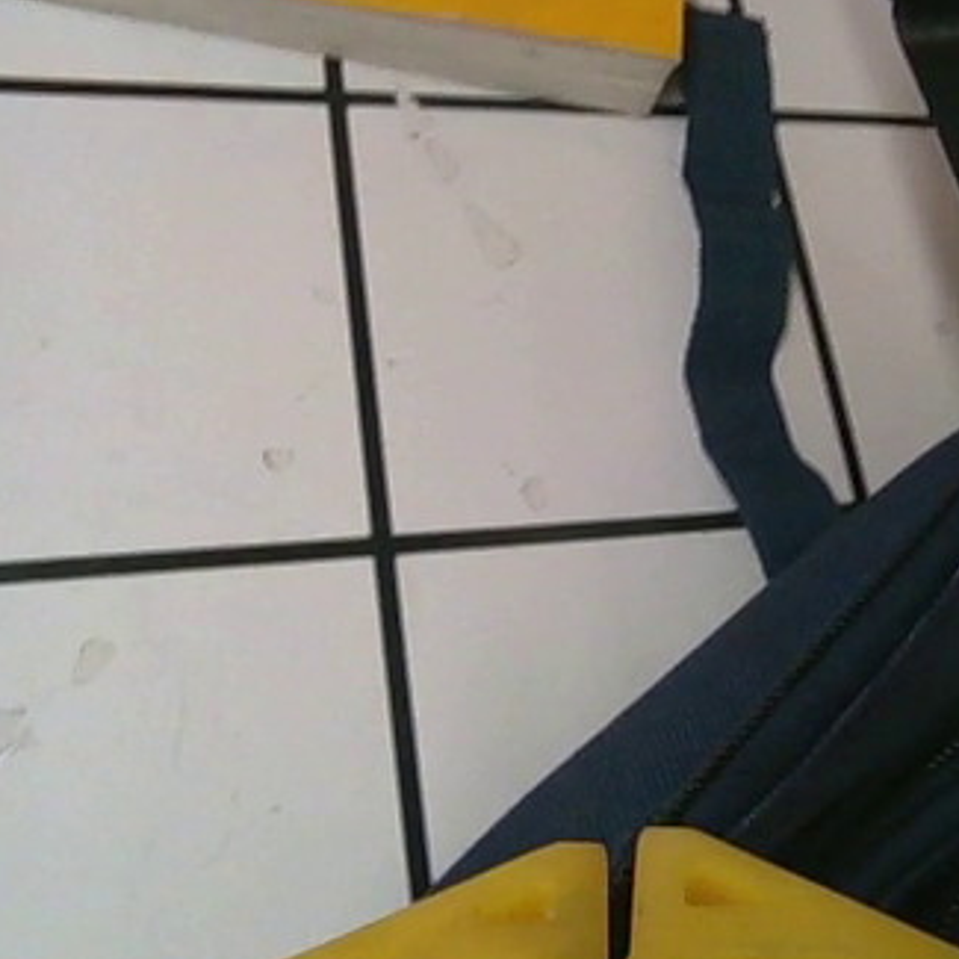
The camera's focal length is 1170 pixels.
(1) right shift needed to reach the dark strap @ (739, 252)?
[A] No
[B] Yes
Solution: B
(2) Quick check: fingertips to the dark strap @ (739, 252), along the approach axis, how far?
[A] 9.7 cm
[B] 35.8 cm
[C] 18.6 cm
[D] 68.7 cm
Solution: C
